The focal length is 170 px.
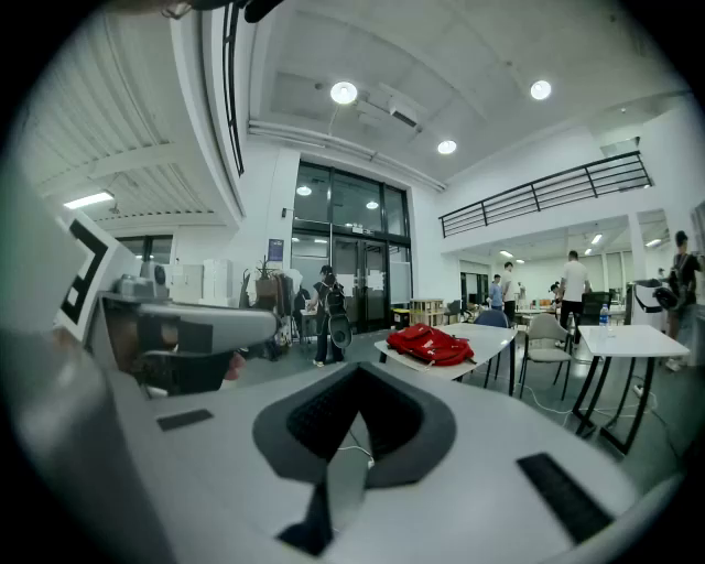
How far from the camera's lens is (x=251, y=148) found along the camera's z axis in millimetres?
2709

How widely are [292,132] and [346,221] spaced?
7.981ft

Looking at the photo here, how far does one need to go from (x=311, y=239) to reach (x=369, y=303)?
2048mm

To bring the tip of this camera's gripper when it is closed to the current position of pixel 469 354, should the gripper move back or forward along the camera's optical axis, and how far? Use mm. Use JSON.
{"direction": "forward", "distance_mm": 625}

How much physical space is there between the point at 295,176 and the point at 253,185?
2.983 ft

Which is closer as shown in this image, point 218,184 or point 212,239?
point 218,184

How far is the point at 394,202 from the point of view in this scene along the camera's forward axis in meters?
4.710

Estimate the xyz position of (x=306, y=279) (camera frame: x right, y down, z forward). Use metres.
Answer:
(-1.109, -0.048, 3.437)

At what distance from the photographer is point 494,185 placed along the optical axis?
3.289 meters

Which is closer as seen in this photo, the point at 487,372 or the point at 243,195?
the point at 487,372

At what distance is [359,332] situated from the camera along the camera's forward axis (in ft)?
12.827

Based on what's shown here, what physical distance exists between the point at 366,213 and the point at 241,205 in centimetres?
290.6

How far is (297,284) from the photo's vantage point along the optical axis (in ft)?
9.523

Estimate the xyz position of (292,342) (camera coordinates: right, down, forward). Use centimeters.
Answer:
(-126.3, 114.9, 293.2)

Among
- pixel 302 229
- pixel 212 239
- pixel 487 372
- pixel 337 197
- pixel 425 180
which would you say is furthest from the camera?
pixel 425 180

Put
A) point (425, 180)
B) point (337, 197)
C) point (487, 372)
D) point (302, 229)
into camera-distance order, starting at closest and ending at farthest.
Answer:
point (487, 372) < point (302, 229) < point (337, 197) < point (425, 180)

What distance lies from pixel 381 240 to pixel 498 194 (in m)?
3.320

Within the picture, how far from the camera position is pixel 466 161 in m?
3.587

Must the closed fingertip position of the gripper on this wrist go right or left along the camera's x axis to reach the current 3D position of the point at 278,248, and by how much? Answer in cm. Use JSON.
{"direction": "left", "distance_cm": 153.6}

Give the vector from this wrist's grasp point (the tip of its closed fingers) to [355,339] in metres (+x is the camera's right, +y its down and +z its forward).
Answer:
(-0.074, 1.181, 3.298)

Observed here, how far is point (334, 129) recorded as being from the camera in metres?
3.022

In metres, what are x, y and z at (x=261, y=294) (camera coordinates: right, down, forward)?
(-1.518, 0.205, 2.373)

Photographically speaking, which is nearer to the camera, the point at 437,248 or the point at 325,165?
the point at 325,165

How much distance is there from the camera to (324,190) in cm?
369.9

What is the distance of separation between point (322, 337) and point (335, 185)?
3592 mm

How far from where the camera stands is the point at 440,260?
4.772 metres

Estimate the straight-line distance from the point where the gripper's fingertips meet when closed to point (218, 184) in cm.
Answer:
243.7
